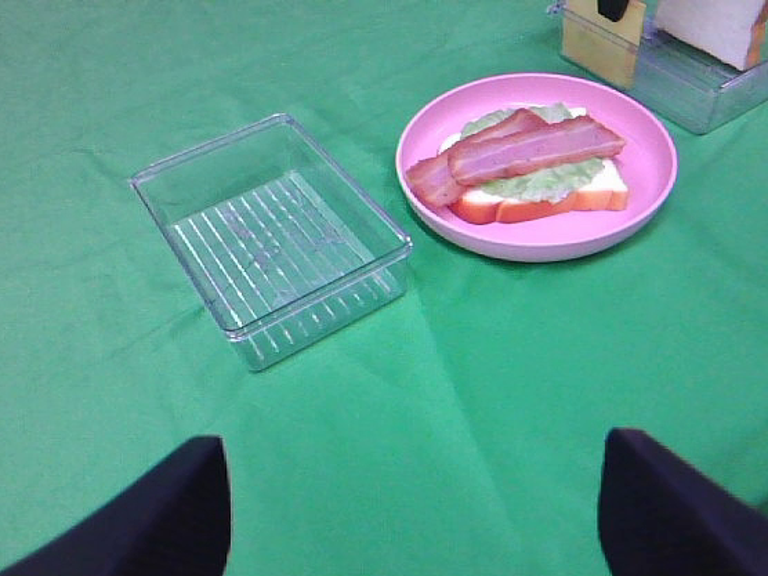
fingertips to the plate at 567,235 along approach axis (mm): 381
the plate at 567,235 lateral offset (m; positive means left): -0.12
